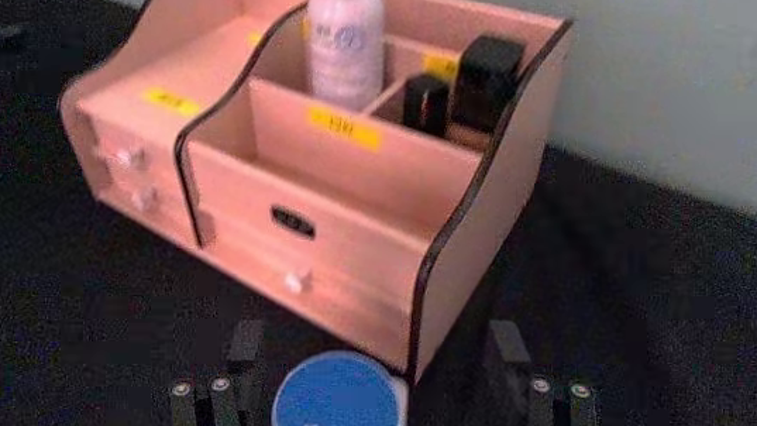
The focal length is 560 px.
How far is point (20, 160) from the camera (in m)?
0.46
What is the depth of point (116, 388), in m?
0.30
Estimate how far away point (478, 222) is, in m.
0.29
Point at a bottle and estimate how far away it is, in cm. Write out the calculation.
Position in the image: (346, 16)
Edge pixels: (308, 18), (382, 18)
Size in pixels = 382 - 308 = 74 px
Physical size ≈ 4.2 cm
Distance = focal length · physical size / size in pixels = 560 · 4.2 / 74 = 31.8 cm
